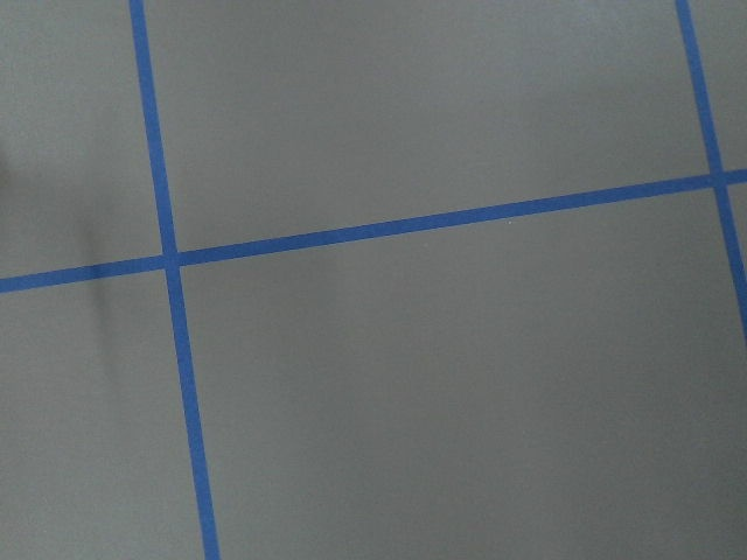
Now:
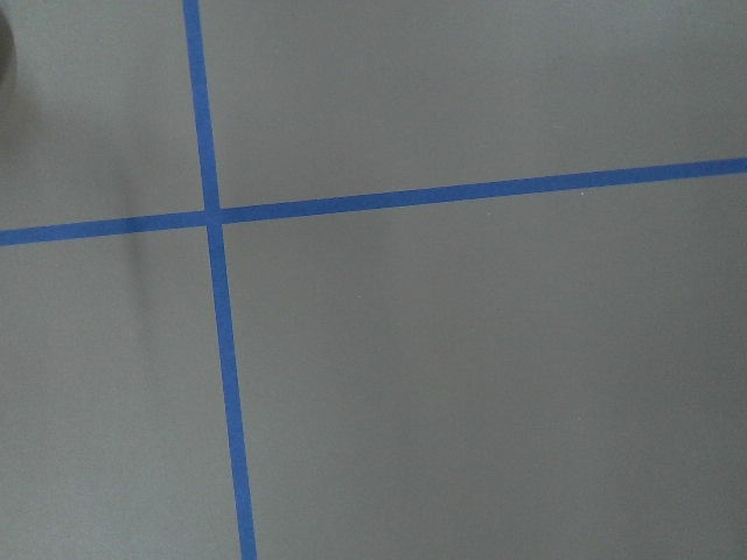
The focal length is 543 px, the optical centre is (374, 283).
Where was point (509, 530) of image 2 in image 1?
[462, 542]
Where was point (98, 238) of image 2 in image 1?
[65, 285]
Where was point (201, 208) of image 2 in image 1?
[159, 253]
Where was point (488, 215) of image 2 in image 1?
[424, 246]
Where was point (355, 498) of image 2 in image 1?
[314, 519]
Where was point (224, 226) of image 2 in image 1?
[181, 268]
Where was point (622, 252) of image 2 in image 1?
[550, 273]
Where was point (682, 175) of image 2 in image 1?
[600, 200]
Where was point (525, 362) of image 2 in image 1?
[467, 380]
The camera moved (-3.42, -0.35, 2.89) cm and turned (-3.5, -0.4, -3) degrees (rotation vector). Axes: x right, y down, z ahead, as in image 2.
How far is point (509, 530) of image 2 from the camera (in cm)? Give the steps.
Match in image 1: (462, 542)
Lens distortion: small
With the camera's turn undone = (462, 542) rotated by (3.5, 0.4, 3) degrees = (451, 507)
Disparity in x = 451 − 509 = -58 px
Pixels from centre = 451 − 374 = 77 px
Depth = (focal length × move right − pixels from centre × move ahead) / disparity = (543 × (-3.42) − 77 × 2.89) / (-58) = (-1857.06 − 222.53) / (-58) = -2079.59 / (-58) = 35.9 cm
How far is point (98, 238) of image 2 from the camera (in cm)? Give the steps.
Match in image 1: (65, 285)
Lens distortion: small
With the camera's turn undone = (65, 285) rotated by (3.5, 0.4, 3) degrees = (70, 236)
Disparity in x = 70 − 98 = -28 px
Pixels from centre = 70 − 374 = -304 px
Depth = (focal length × move right − pixels from centre × move ahead) / disparity = (543 × (-3.42) − (-304) × 2.89) / (-28) = (-1857.06 − (-878.56)) / (-28) = -978.5 / (-28) = 34.9 cm
